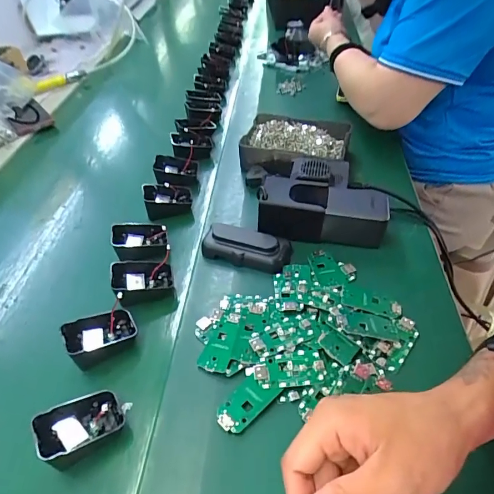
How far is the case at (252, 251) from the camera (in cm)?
48.9
